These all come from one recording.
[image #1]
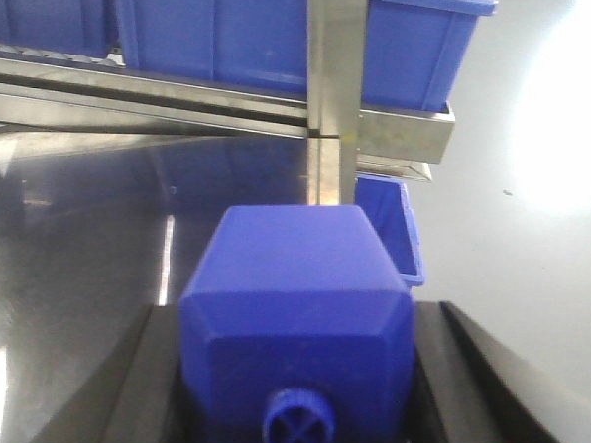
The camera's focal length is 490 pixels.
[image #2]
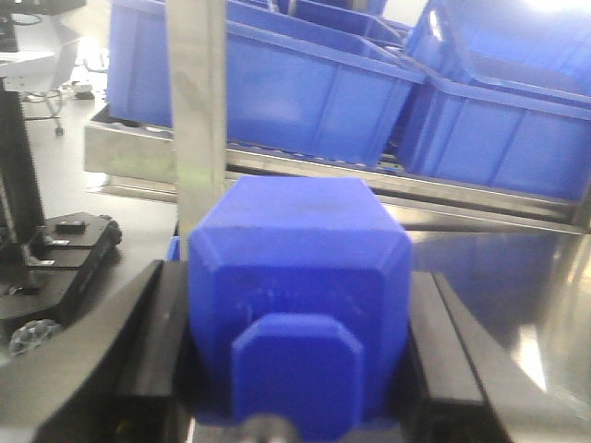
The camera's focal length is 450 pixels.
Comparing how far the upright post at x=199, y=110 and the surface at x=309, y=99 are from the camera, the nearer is the upright post at x=199, y=110.
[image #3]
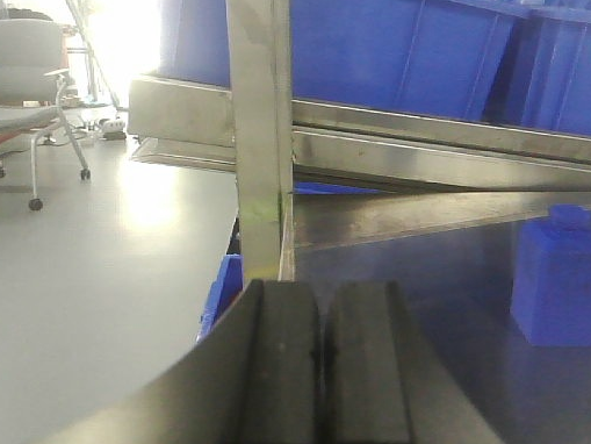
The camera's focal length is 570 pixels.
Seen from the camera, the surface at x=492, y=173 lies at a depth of 66.4 cm.
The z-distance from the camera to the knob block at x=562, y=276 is 35.8 cm.
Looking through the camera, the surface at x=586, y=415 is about 31.5 cm away.
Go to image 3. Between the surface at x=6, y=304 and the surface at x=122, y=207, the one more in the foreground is the surface at x=6, y=304.
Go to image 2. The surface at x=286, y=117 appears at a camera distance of 70.2 cm.
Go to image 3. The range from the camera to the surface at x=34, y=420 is 140.0 cm.
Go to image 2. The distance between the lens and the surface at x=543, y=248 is 66.6 cm.
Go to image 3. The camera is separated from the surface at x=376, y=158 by 65.0 cm.
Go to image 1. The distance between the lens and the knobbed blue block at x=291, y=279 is 8.5 cm.
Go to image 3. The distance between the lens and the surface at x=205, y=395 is 7.6 cm.
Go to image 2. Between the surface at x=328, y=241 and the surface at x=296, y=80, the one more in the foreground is the surface at x=328, y=241.
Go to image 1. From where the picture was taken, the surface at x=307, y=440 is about 8.0 cm away.
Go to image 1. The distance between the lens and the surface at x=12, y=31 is 69.0 cm.
